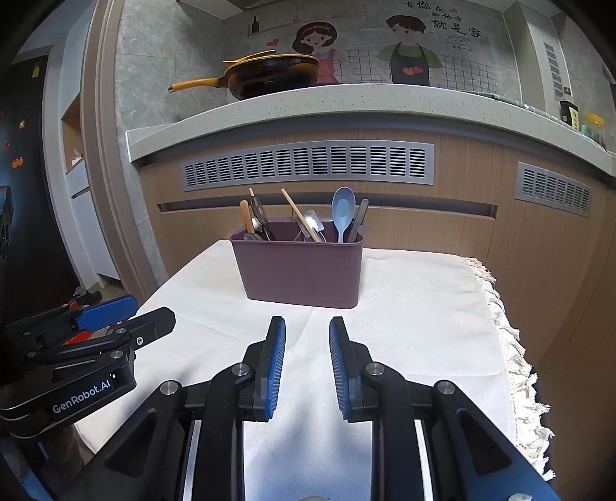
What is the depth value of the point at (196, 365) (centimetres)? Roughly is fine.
It's roughly 25 centimetres from the lens.
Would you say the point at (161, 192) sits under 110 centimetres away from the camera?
Yes.
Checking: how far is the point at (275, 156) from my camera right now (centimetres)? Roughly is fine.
About 46 centimetres.
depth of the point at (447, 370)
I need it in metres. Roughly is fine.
Maybe 0.21 metres.
